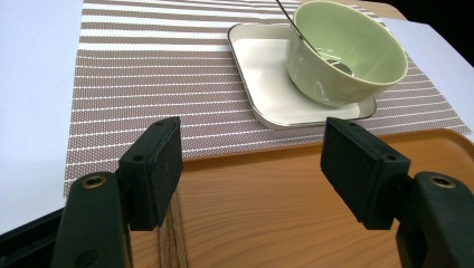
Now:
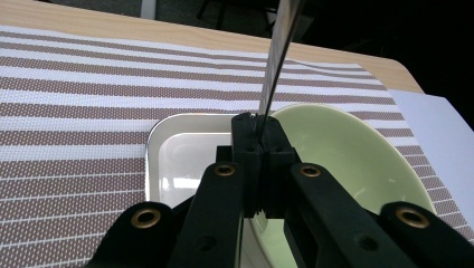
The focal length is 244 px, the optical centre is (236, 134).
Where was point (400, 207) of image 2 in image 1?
on the gripper
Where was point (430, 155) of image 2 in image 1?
[416, 58]
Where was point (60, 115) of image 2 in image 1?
[170, 30]
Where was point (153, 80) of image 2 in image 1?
[217, 12]
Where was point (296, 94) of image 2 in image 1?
hidden
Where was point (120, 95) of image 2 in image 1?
[199, 20]
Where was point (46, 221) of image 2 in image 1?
[182, 77]
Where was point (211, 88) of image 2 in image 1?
[254, 17]
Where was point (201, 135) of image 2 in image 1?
[255, 40]
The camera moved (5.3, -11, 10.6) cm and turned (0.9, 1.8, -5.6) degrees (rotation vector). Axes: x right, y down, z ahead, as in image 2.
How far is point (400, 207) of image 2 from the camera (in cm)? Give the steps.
Same point in image 1: it moves with the camera, so can't triangulate
Depth ~ 6.3 cm
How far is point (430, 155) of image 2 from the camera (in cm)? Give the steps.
Same point in image 1: (416, 58)
Lens distortion: small
With the camera's turn undone = (416, 58) rotated by (-0.9, -1.8, 5.6) degrees = (410, 81)
Disparity in y = 81 - 155 = -74 px
Pixels from centre = 81 - 134 = -53 px
Depth = (focal length * move down - pixels from centre * move ahead) / disparity = (244 * (-11) - (-53) * 10.6) / (-74) = (-2684 - (-561.8)) / (-74) = -2122.2 / (-74) = 28.7 cm
